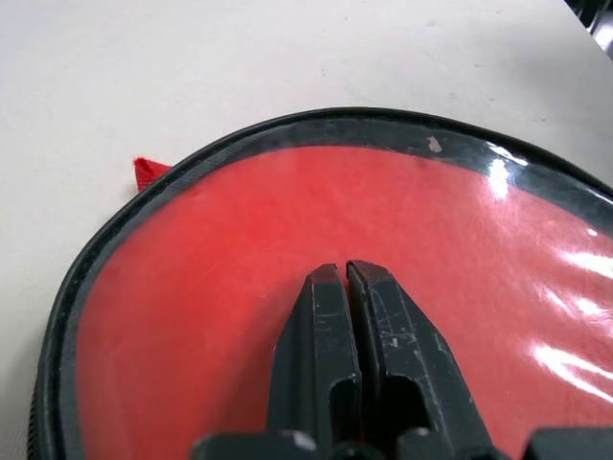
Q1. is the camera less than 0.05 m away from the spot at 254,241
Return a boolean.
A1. false

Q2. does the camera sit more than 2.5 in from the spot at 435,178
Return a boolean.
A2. true

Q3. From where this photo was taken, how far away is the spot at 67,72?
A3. The spot at 67,72 sits about 218 mm away.

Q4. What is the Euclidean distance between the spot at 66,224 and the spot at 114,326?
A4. They're about 68 mm apart.

